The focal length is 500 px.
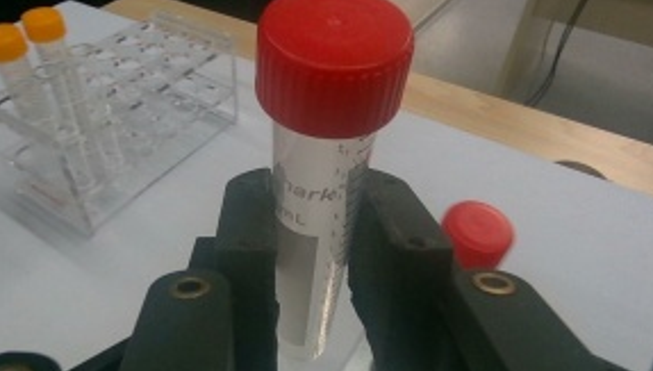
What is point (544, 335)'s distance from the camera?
0.07 metres

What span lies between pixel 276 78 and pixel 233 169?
30.2 centimetres

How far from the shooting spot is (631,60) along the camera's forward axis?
2042mm

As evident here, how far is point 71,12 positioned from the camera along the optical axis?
0.53 metres

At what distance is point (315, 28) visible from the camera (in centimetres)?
6.3

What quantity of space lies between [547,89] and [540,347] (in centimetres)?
182.1

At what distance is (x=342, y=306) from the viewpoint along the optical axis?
27.8 centimetres

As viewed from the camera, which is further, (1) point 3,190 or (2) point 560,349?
(1) point 3,190

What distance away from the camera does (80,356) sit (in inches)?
9.46

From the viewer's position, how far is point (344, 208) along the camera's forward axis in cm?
8.6

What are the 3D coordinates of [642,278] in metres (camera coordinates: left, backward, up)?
(-0.189, -0.314, -0.057)

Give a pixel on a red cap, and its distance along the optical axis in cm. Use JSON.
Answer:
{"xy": [335, 60], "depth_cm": 6.0}

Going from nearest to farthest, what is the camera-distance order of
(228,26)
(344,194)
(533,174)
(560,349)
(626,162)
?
1. (560,349)
2. (344,194)
3. (533,174)
4. (626,162)
5. (228,26)

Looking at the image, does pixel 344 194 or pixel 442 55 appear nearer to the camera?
pixel 344 194

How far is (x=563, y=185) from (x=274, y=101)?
35.2cm

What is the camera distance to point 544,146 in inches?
17.43

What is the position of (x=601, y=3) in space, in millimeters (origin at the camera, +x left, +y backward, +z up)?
(-681, -1333, 452)

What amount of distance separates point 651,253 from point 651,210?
4.4cm
